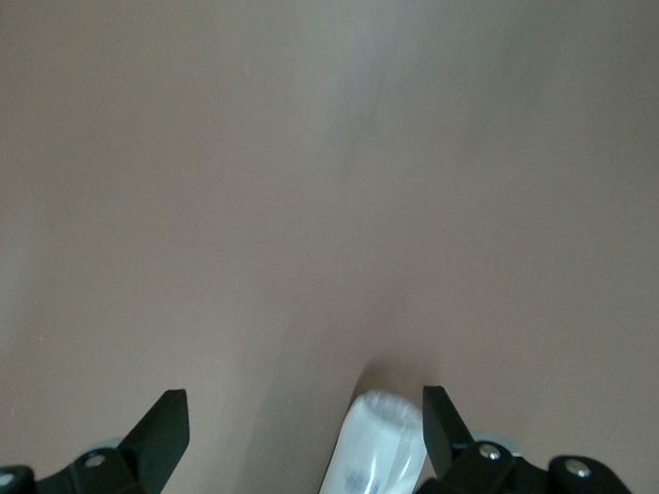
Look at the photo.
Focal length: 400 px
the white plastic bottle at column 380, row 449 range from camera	31.1 cm
